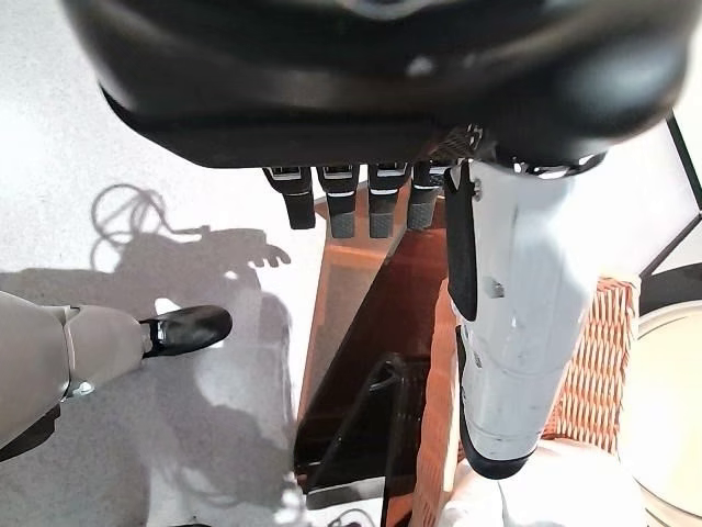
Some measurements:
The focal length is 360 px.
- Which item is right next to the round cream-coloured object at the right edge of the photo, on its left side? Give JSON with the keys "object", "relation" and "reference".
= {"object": "woven basket", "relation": "next to, on the left of", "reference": "round cream-coloured object"}
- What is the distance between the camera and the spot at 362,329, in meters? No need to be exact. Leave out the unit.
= 0.41
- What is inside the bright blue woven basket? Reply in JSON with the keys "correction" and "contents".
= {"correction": "The woven basket is orange-brown, not bright blue.", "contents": "something white and soft-looking"}
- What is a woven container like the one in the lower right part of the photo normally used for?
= It is normally used for holding or storing things.
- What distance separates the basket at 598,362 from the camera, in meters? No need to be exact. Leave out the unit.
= 0.37
